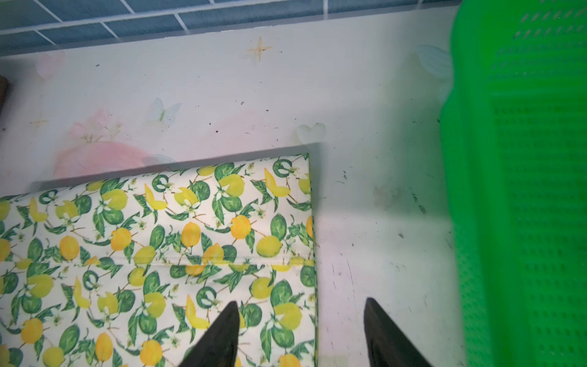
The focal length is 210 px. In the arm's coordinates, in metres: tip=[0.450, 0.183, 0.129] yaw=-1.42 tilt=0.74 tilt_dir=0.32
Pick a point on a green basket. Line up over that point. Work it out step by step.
Green basket: at (514, 117)
Where the gripper would land: (313, 277)
Error right in the image ≈ 0.207 m
Error up in the image ≈ 0.145 m
Image right, in the arm's axes = (cos(yaw), sin(yaw)) = (cos(-1.42), sin(-1.42)) = (0.150, -0.989)
Image up, in the arm's axes = (-sin(yaw), cos(yaw)) = (0.989, 0.150)
Move = error right * image right + error up * image up = 0.207 * (0.150, -0.989) + 0.145 * (0.989, 0.150) = (0.174, -0.183) m
Goal = tip + move = (0.450, 0.183) + (0.174, -0.183) = (0.624, 0.000) m
Length of the move = sqrt(0.174^2 + (-0.183)^2) = 0.253 m
Lined up already (within 0.02 m)? 0.253 >= 0.02, so no
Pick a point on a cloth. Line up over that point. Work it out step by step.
Cloth: at (129, 256)
Where the gripper would land: (313, 277)
Error right in the image ≈ -0.206 m
Error up in the image ≈ 0.017 m
Image right, in the arm's axes = (cos(yaw), sin(yaw)) = (cos(-1.42), sin(-1.42)) = (0.150, -0.989)
Image up, in the arm's axes = (-sin(yaw), cos(yaw)) = (0.989, 0.150)
Move = error right * image right + error up * image up = -0.206 * (0.150, -0.989) + 0.017 * (0.989, 0.150) = (-0.014, 0.206) m
Goal = tip + move = (0.450, 0.183) + (-0.014, 0.206) = (0.436, 0.389) m
Length of the move = sqrt((-0.014)^2 + 0.206^2) = 0.206 m
Lined up already (within 0.02 m)? 0.206 >= 0.02, so no
